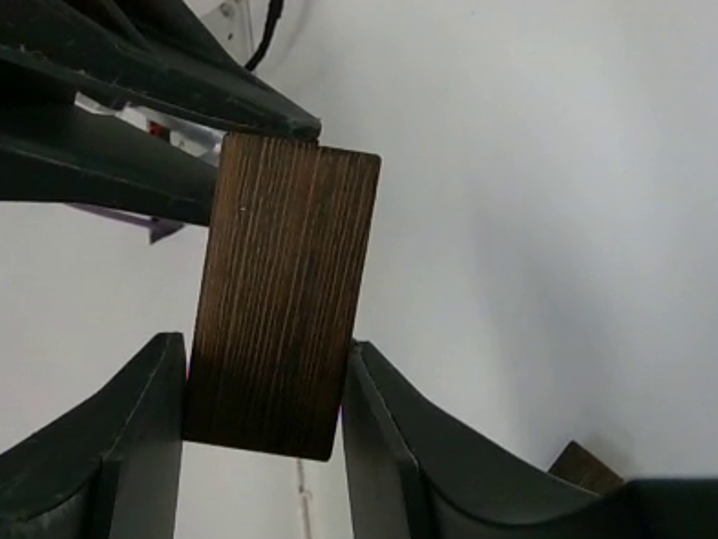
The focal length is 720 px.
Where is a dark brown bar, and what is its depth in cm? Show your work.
Position in the image: (293, 203)
Endpoints: (255, 450), (302, 145)
Size in the image = sqrt((302 - 255)^2 + (450 - 145)^2) = 309 px
Physical size ≈ 5.8 cm
Distance = focal length * physical size / size in the image = 720 * 5.8 / 309 = 13.5 cm
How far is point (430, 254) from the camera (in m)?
0.46
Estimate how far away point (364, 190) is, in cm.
13.4
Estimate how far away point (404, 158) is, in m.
0.49
